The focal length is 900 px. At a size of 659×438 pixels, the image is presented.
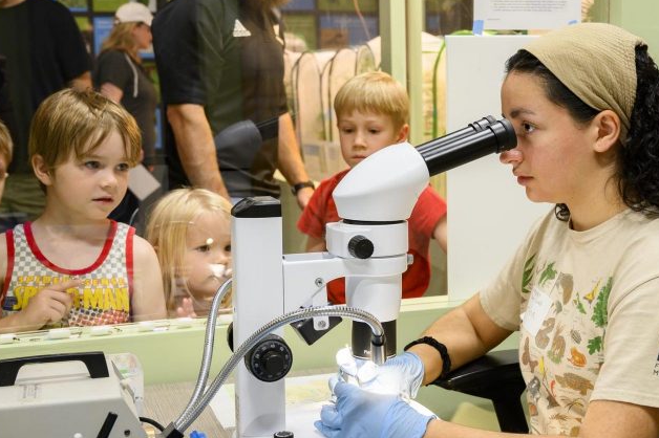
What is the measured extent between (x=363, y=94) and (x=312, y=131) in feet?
0.49

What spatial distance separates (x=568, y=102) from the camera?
1.47 m

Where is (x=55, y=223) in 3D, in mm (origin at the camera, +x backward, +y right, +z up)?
(-1968, -578, -10)

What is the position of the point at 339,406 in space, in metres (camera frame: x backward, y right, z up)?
(-1.44, 0.02, -0.30)

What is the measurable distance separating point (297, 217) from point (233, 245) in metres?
0.69

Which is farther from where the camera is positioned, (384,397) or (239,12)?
(239,12)

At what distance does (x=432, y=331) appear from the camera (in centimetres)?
187

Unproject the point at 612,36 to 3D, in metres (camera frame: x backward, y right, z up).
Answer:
(-1.50, 0.48, 0.31)

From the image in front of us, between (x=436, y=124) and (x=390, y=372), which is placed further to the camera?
(x=436, y=124)

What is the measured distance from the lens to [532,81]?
4.91 ft

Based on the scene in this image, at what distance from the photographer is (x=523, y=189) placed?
2167mm

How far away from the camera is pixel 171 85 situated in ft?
6.52

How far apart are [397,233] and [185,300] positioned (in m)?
0.83

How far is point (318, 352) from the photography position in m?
2.08

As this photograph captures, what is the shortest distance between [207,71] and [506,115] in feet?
2.45

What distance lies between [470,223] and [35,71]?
3.37 feet

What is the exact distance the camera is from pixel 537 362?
1605 mm

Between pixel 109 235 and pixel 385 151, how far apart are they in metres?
0.86

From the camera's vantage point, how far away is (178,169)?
201 centimetres

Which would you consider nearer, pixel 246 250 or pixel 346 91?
pixel 246 250

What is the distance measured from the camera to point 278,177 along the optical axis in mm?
2082
